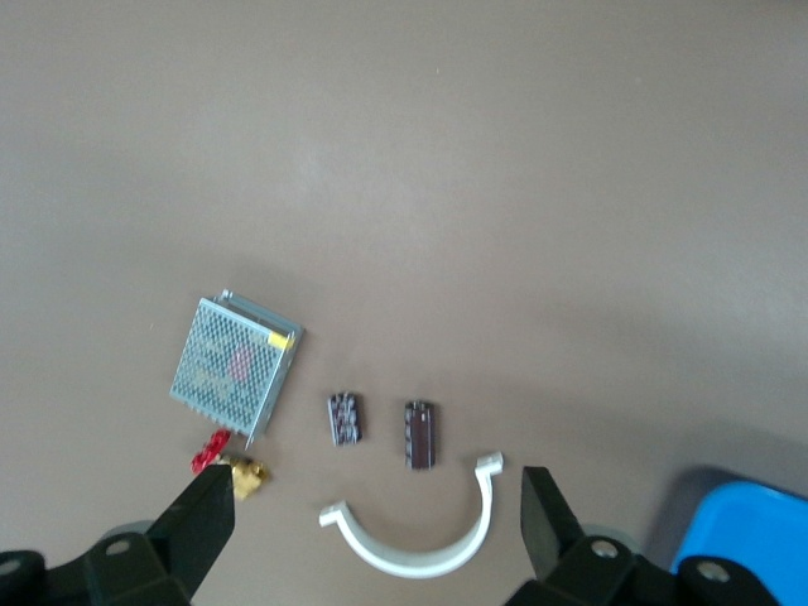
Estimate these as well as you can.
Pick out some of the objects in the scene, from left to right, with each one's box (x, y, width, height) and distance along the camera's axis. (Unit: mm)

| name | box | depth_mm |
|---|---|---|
| red plastic part | [191, 429, 40, 46] | 503 |
| white curved plastic part | [319, 452, 185, 126] | 503 |
| black cylindrical capacitor | [405, 400, 31, 70] | 471 |
| blue plastic container | [672, 481, 136, 125] | 446 |

